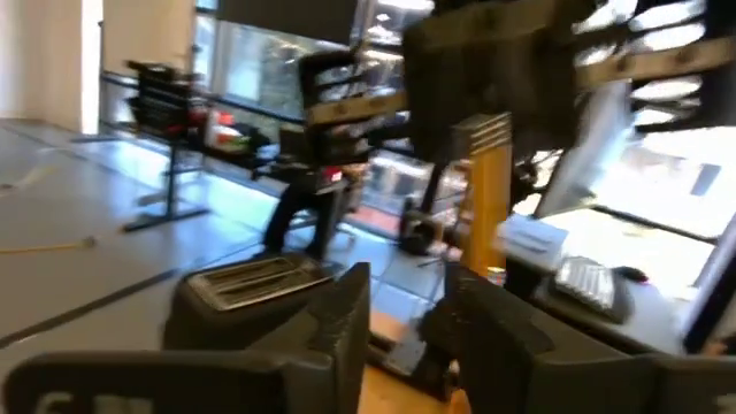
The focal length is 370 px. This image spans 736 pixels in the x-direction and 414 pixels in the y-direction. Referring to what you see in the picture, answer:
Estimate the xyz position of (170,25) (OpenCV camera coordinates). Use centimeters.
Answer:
(-185.3, -171.0, 340.4)

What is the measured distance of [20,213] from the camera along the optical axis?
2583 millimetres

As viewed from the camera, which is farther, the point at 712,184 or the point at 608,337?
the point at 712,184

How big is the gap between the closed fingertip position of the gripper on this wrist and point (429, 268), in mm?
3188

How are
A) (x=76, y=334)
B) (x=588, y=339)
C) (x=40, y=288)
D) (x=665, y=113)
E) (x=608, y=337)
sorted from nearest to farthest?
(x=588, y=339)
(x=665, y=113)
(x=608, y=337)
(x=76, y=334)
(x=40, y=288)

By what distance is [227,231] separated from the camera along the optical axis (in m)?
3.133

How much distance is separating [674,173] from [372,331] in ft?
10.262

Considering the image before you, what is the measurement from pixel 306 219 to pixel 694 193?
2.923 m

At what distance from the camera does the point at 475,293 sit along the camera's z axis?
0.084 metres

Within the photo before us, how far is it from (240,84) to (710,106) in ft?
13.395

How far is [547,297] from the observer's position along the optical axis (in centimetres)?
100.3

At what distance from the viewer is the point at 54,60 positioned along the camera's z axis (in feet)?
11.874

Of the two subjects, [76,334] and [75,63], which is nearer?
[76,334]

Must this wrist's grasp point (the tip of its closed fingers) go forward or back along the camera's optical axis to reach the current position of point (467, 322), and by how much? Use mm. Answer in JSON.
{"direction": "back", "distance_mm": 23}

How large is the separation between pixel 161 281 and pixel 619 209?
133.80 inches

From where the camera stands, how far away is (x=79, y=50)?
11.848 ft

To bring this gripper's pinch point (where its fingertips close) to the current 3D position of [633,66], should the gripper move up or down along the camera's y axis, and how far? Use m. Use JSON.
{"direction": "up", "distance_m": 0.078}

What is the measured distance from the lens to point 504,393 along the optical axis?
6.9 cm

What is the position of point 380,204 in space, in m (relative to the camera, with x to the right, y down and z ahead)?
(0.080, -0.065, 3.468)

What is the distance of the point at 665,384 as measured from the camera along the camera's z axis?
0.036 metres

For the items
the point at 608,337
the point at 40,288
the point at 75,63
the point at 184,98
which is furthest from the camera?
the point at 75,63

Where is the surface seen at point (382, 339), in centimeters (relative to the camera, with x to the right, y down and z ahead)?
(2.2, 25.9, 74.9)

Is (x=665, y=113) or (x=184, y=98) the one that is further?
(x=184, y=98)

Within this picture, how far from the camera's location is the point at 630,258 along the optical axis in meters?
2.973

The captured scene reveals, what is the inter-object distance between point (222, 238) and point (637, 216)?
332.2 centimetres

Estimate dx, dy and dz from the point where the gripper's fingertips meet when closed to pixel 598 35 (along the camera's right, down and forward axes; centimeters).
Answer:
(8.2, -9.0, 4.0)

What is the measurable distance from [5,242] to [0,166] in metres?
1.491
